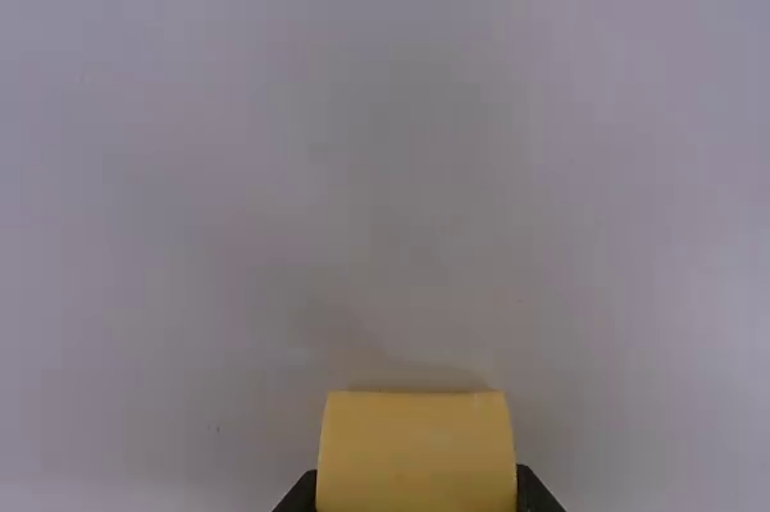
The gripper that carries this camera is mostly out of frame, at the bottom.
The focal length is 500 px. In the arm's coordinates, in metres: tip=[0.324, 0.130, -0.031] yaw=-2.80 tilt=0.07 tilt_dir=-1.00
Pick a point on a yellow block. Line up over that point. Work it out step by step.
Yellow block: pixel (417, 462)
Where the gripper would land: (415, 497)
Gap right in the picture ~ 0.001 m
Gap up in the picture ~ 0.018 m
Picture right, in the arm's axes = (cos(yaw), sin(yaw)) = (cos(-2.80), sin(-2.80)) = (-0.942, -0.335)
Picture up, in the arm's axes = (-sin(yaw), cos(yaw)) = (0.335, -0.942)
Move = gap right * picture right + gap up * picture up = 0.001 * (-0.942, -0.335) + 0.018 * (0.335, -0.942) = (0.005, -0.017) m
Target = tip + move = (0.324, 0.130) + (0.005, -0.017) = (0.329, 0.113) m
Length of the move = sqrt(0.005**2 + (-0.017)**2) = 0.018 m
Lined up before moving (within 0.02 m)? 0.018 < 0.02, so yes
